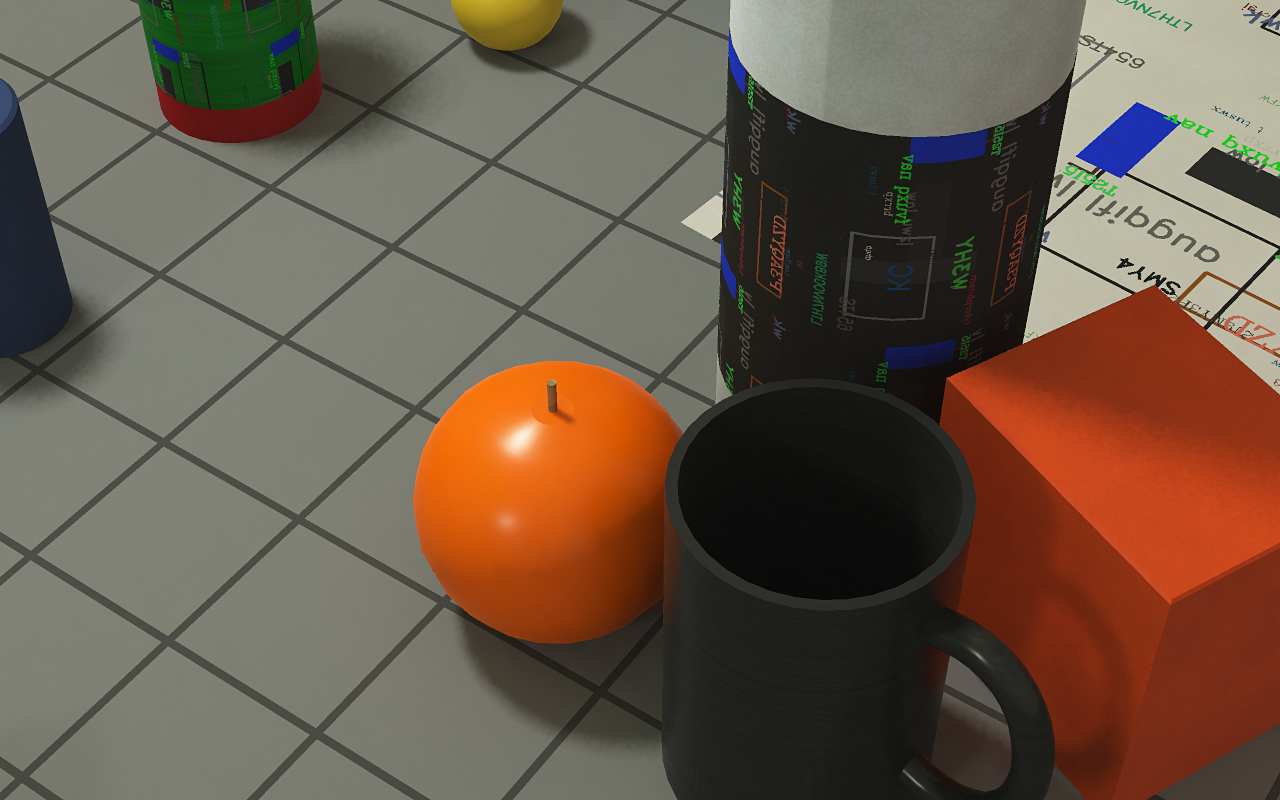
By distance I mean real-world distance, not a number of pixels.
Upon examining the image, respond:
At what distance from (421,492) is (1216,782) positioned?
22.6 cm

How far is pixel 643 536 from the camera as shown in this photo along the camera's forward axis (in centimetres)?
53.1

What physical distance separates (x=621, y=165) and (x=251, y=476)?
0.612ft

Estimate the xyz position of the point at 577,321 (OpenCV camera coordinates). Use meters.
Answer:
(-0.021, -0.026, 0.664)

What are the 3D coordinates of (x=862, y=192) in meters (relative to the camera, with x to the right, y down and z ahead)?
(0.055, -0.051, 0.498)

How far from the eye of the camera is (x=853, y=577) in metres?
0.542

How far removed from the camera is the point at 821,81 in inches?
18.91

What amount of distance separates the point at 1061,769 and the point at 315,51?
377mm

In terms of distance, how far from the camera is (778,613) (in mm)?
451

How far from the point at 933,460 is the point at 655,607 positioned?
0.122m

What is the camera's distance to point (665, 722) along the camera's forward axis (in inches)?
20.75

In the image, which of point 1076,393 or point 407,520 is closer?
point 1076,393

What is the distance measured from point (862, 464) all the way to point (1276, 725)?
0.143 metres

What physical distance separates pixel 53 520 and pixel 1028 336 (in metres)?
0.312

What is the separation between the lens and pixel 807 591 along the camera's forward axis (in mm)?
552

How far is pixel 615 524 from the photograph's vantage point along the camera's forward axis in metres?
0.526

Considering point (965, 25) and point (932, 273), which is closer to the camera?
point (965, 25)

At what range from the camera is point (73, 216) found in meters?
0.701

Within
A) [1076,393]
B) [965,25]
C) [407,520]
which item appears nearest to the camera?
[965,25]

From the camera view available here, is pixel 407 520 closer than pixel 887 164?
No

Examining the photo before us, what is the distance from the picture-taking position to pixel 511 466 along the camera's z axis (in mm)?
526

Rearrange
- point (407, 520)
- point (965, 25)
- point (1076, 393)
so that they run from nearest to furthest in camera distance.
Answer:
point (965, 25)
point (1076, 393)
point (407, 520)

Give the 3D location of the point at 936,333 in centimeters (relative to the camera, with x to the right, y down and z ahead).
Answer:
(7.8, -1.8, 53.2)
